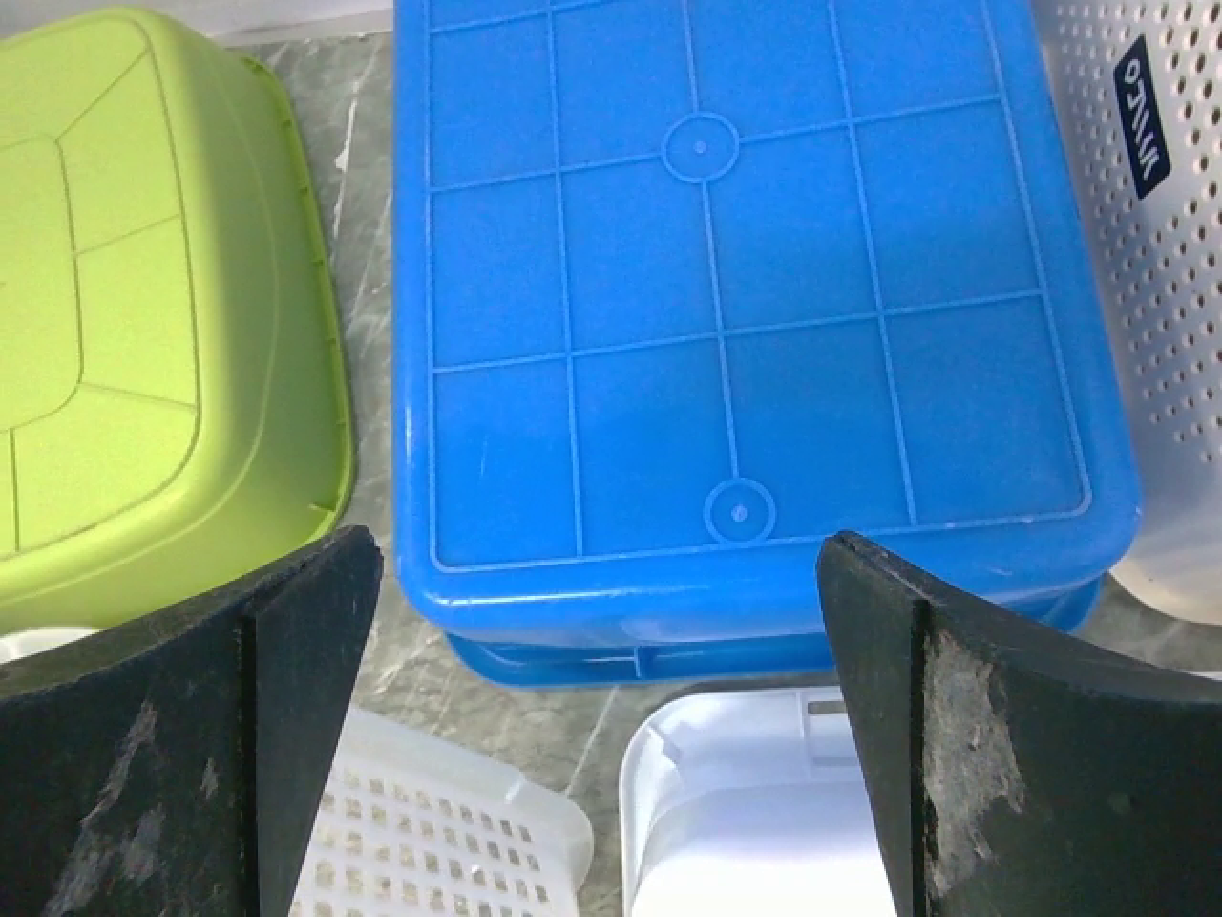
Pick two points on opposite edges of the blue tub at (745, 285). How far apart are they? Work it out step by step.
Actual size ≈ 25.0 cm
Edge pixels: (394, 343), (1110, 343)
Apparent size = 1110 - 394 = 716 px
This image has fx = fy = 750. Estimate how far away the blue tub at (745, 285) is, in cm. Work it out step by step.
Depth = focal length × actual size / apparent size = 750 × 25.0 / 716 = 26.2 cm
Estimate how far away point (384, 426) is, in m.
0.42
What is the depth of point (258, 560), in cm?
40.0
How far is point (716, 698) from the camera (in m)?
0.35
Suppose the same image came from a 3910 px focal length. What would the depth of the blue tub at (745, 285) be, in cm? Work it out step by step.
Depth = focal length × actual size / apparent size = 3910 × 25.0 / 716 = 136.5 cm
